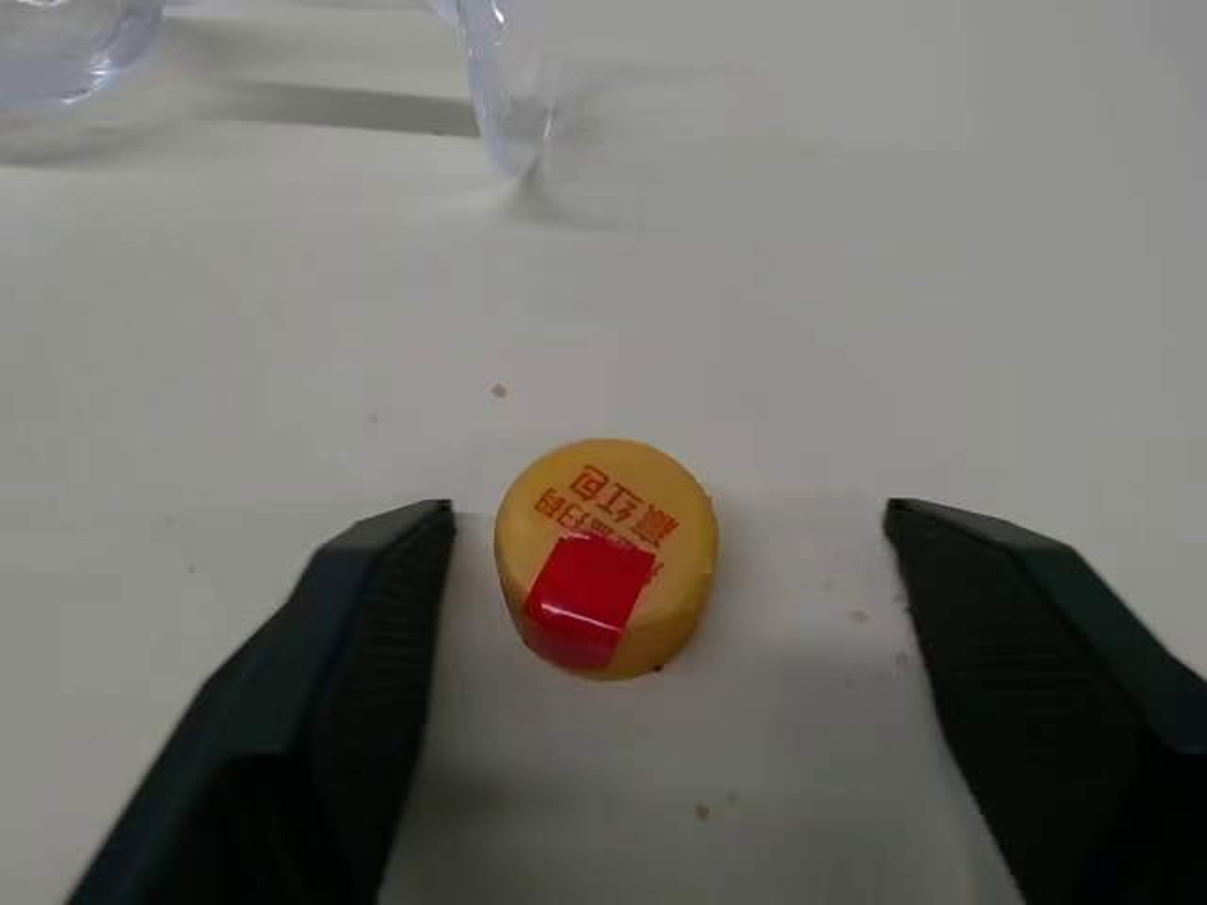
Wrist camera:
Along the camera's viewing axis, the yellow cap is 8.9 centimetres out.
The width of the yellow cap is 2.7 centimetres.
